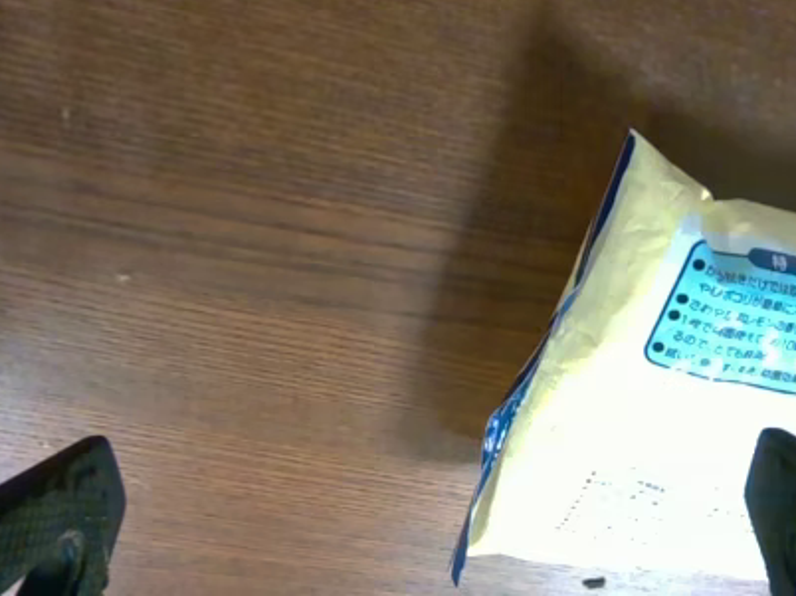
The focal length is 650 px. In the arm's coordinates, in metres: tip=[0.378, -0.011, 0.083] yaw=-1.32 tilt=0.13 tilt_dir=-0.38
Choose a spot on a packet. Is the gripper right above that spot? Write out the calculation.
Packet: at (751, 317)
Where the gripper would land: (410, 244)
Gap right in the picture ≈ 0.084 m
Gap up in the picture ≈ -0.008 m
Picture right, in the arm's axes = (cos(yaw), sin(yaw)) = (cos(-1.32), sin(-1.32)) = (0.248, -0.969)
Picture up, in the arm's axes = (-sin(yaw), cos(yaw)) = (0.969, 0.248)
Move = gap right * picture right + gap up * picture up = 0.084 * (0.248, -0.969) + (-0.008) * (0.969, 0.248) = (0.013, -0.083) m
Goal = tip + move = (0.378, -0.011) + (0.013, -0.083) = (0.391, -0.094) m
Length of the move = sqrt(0.013^2 + (-0.083)^2) = 0.084 m
Lined up (within 0.02 m)? 0.084 >= 0.02, so no
